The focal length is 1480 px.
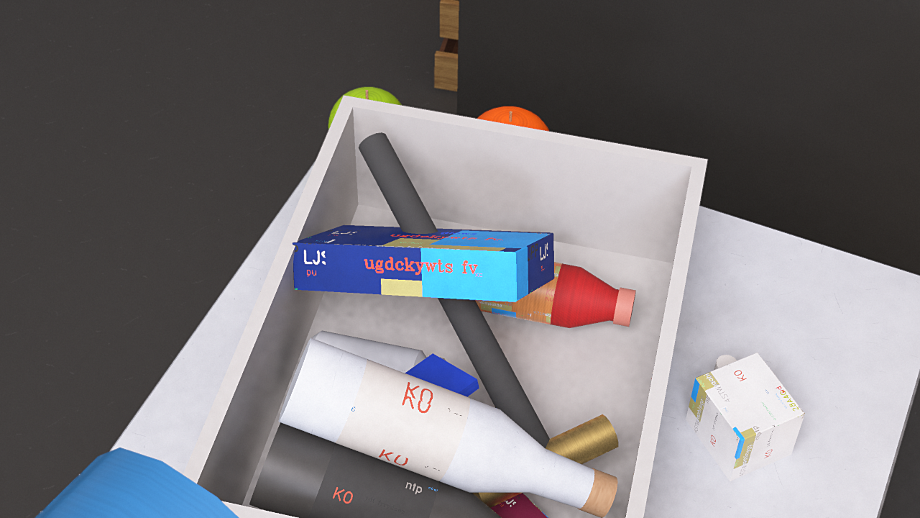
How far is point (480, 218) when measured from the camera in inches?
49.91

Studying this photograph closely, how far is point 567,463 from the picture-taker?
1007 millimetres

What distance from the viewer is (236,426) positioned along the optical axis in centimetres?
103.8

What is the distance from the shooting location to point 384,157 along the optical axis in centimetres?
115.5

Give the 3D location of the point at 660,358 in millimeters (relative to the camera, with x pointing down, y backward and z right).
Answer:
(70, -1040, 142)

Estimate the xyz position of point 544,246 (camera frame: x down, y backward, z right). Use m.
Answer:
(-0.009, -1.097, 0.063)

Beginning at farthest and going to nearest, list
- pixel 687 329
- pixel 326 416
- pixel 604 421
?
1. pixel 687 329
2. pixel 604 421
3. pixel 326 416

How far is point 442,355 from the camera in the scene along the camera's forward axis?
1186 millimetres

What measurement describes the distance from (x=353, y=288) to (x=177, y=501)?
0.619 meters

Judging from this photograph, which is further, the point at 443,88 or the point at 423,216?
the point at 443,88

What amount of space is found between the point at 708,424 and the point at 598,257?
0.659ft

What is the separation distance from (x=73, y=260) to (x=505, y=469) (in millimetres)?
1637

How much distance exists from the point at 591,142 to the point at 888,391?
30.8cm

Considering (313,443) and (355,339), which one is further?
(355,339)

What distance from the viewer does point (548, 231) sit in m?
1.260

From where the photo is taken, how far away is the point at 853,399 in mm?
1167

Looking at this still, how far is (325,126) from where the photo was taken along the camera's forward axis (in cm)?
268.8
